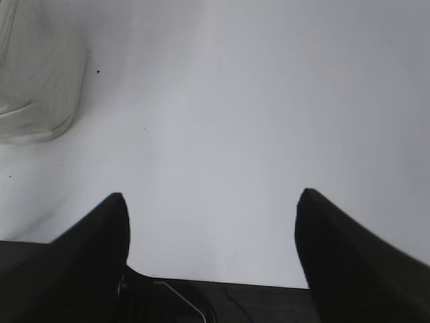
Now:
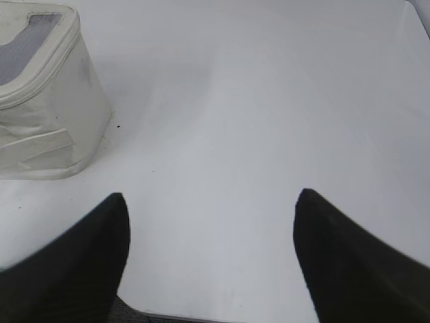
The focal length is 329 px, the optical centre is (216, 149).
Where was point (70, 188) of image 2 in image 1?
[58, 152]
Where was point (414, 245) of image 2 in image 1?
[416, 205]
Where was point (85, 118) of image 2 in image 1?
[57, 77]
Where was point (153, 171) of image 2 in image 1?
[144, 129]
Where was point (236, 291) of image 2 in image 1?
[236, 255]
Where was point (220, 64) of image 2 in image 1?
out of view
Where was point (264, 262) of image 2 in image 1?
[263, 226]
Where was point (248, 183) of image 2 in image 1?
[248, 140]
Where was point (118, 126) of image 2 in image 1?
[98, 72]
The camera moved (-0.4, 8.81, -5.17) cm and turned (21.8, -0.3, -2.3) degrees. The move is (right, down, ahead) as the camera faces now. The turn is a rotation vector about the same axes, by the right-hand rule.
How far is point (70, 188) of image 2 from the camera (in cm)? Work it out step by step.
Match in image 1: (58, 152)
Lens distortion: small
With the camera's turn undone = (58, 152) rotated by (-21.8, 0.3, 2.3) degrees = (45, 277)
Shift in y = 277 - 188 = 89 px
Pixels from centre = 277 - 149 = 128 px
Depth = (focal length * move down - pixels from centre * move ahead) / shift = (329 * 8.81 - 128 * (-5.17)) / 89 = (2898.49 - (-661.76)) / 89 = 3560.25 / 89 = 40.0 cm
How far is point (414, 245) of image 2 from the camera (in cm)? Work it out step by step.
Match in image 1: (416, 205)
Lens distortion: small
With the camera's turn undone = (416, 205) rotated by (-21.8, 0.3, 2.3) degrees = (445, 361)
Shift in y = 361 - 245 = 116 px
Pixels from centre = 361 - 149 = 212 px
Depth = (focal length * move down - pixels from centre * move ahead) / shift = (329 * 8.81 - 212 * (-5.17)) / 116 = (2898.49 - (-1096.04)) / 116 = 3994.53 / 116 = 34.4 cm
